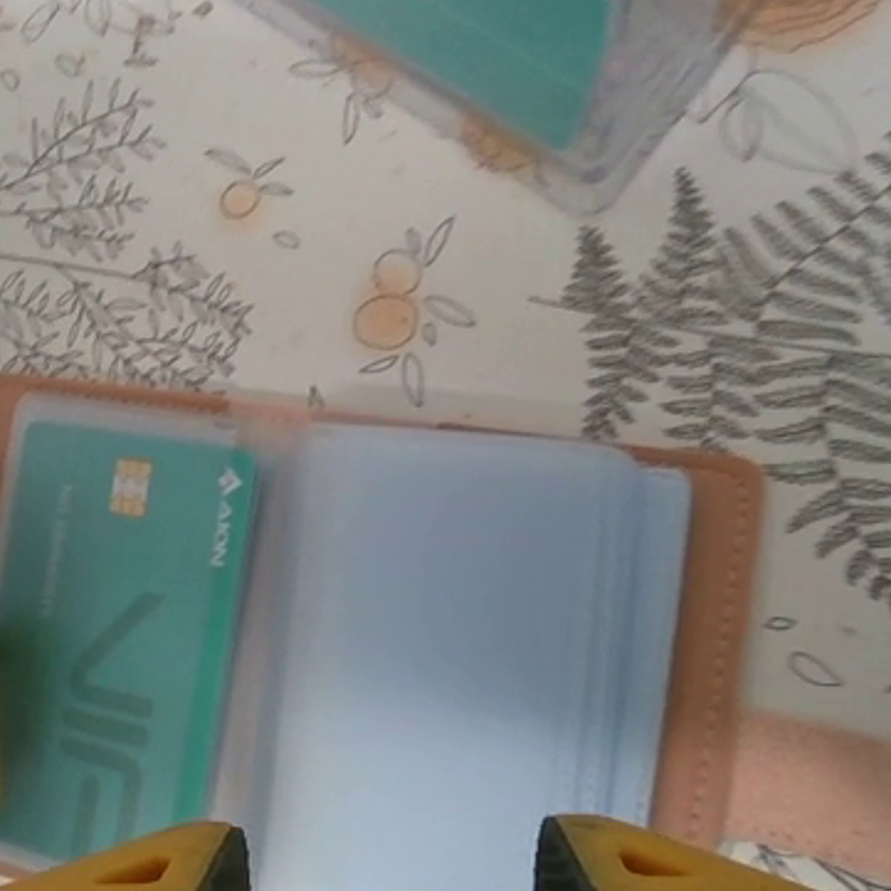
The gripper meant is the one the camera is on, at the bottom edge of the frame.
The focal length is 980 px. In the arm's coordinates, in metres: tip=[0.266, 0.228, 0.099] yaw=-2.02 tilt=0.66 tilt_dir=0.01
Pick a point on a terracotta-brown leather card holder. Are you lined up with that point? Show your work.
Terracotta-brown leather card holder: pixel (408, 640)
Going straight down, the gripper lands at: (544, 761)
Error right in the image ≈ -0.025 m
Error up in the image ≈ 0.021 m
Image right, in the arm's axes = (cos(yaw), sin(yaw)) = (cos(-2.02), sin(-2.02)) = (-0.434, -0.901)
Image up, in the arm's axes = (-sin(yaw), cos(yaw)) = (0.901, -0.434)
Move = error right * image right + error up * image up = -0.025 * (-0.434, -0.901) + 0.021 * (0.901, -0.434) = (0.030, 0.013) m
New position = tip + move = (0.266, 0.228) + (0.030, 0.013) = (0.296, 0.241) m
Length of the move = sqrt(0.030^2 + 0.013^2) = 0.033 m
Lined up (within 0.02 m)? 0.033 >= 0.02, so no
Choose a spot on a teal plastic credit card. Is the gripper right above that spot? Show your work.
Teal plastic credit card: pixel (112, 640)
Going straight down, the gripper lands at: (544, 761)
Error right in the image ≈ -0.084 m
Error up in the image ≈ 0.022 m
Image right, in the arm's axes = (cos(yaw), sin(yaw)) = (cos(-2.02), sin(-2.02)) = (-0.434, -0.901)
Image up, in the arm's axes = (-sin(yaw), cos(yaw)) = (0.901, -0.434)
Move = error right * image right + error up * image up = -0.084 * (-0.434, -0.901) + 0.022 * (0.901, -0.434) = (0.056, 0.066) m
New position = tip + move = (0.266, 0.228) + (0.056, 0.066) = (0.322, 0.294) m
Length of the move = sqrt(0.056^2 + 0.066^2) = 0.087 m
Lined up (within 0.02 m)? 0.087 >= 0.02, so no
